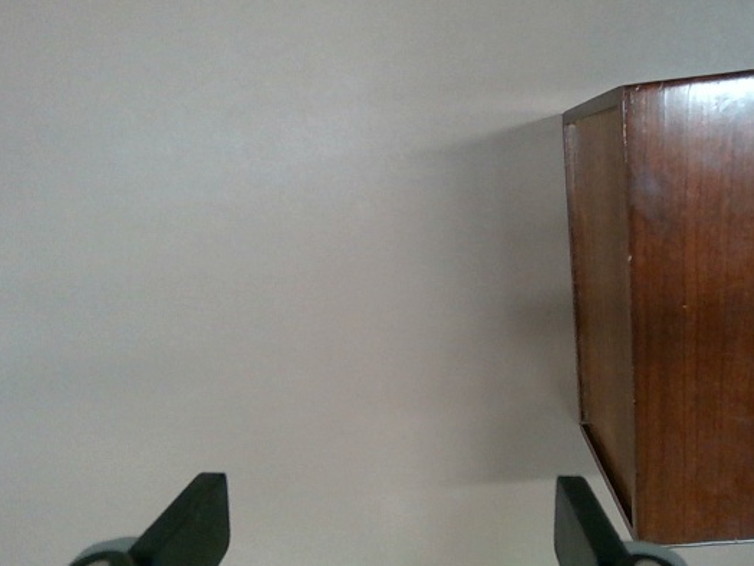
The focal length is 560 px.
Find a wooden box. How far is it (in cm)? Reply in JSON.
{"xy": [724, 190], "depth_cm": 36.7}
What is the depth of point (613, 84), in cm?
55.5
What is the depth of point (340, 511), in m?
0.679
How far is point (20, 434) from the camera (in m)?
0.679
